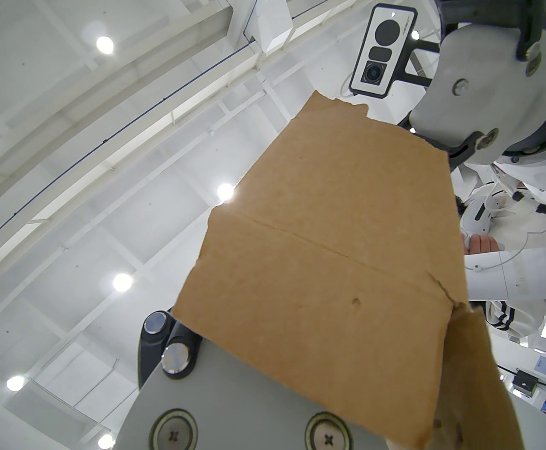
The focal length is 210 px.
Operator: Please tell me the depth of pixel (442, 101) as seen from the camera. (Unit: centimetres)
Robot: Estimated at 10.4 centimetres.
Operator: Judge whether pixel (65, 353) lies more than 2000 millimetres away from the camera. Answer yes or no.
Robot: yes
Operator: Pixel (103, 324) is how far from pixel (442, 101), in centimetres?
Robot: About 431.5 centimetres.
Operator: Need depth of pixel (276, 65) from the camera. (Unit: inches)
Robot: It's 123.8 inches away.
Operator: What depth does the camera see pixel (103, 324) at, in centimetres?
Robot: The depth is 313.4 centimetres.
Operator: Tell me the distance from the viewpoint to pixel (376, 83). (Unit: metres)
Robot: Estimated at 0.170 metres.
